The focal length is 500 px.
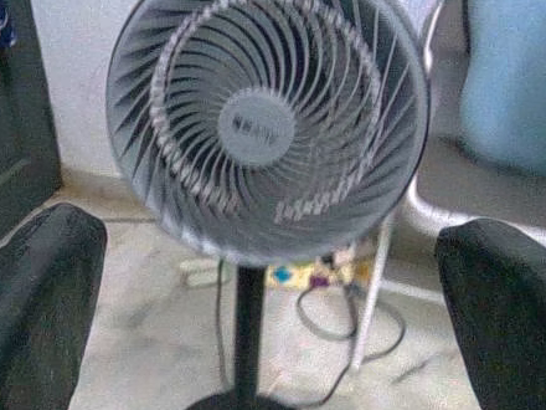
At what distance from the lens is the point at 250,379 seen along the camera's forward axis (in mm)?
704

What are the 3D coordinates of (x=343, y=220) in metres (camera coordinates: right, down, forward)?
(0.059, 0.014, 0.430)

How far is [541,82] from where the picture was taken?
0.93 meters

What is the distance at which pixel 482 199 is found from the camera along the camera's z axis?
86.5cm

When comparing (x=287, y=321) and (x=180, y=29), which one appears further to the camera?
(x=287, y=321)

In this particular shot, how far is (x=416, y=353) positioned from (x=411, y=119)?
0.78 m

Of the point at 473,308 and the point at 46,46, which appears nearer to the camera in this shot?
the point at 473,308

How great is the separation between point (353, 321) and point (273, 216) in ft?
2.41

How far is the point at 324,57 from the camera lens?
1.273ft

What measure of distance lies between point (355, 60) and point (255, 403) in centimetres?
53.8

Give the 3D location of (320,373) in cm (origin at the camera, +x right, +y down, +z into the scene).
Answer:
(9.3, 33.4, 99.4)

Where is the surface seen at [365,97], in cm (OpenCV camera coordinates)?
(7.1, -8.3, 39.5)

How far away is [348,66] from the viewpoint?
38.9 cm

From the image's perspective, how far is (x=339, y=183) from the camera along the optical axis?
423 mm

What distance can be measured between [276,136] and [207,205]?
0.10 meters

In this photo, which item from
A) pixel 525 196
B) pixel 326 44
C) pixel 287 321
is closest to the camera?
pixel 326 44

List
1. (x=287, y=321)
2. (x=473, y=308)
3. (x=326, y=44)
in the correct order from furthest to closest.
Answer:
(x=287, y=321), (x=326, y=44), (x=473, y=308)

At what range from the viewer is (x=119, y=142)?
1.383 feet

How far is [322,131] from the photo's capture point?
0.41 m

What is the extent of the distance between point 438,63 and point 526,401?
1.05m

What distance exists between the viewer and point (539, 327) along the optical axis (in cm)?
7.3

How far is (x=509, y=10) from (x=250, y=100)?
28.55 inches

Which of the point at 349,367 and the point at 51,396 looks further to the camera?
the point at 349,367
